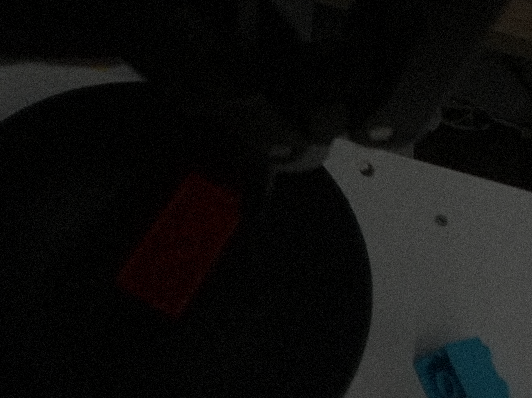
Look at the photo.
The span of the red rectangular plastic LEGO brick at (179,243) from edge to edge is 32 millimeters.
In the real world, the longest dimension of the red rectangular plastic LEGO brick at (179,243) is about 64 millimeters.
